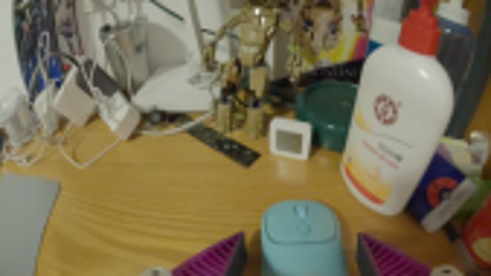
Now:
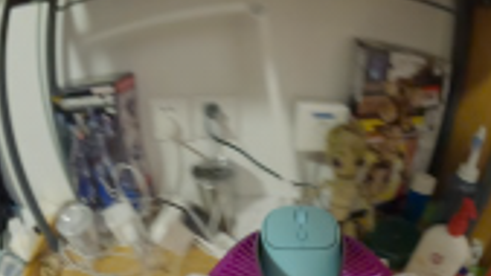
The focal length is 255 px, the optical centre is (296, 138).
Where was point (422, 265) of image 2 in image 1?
[367, 131]
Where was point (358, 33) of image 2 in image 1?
out of view
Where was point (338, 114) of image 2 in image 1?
out of view
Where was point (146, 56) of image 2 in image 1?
out of view
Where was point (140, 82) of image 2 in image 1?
out of view
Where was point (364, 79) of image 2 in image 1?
out of view
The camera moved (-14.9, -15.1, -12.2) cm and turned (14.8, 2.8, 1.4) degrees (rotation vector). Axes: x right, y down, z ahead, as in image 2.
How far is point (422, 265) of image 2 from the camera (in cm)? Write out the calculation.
In image 1: (367, 131)
Lens distortion: too large to triangulate
Estimated depth ≈ 31.9 cm
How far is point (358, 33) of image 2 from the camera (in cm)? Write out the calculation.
In image 1: out of view, so can't triangulate
Estimated depth ≈ 43.7 cm
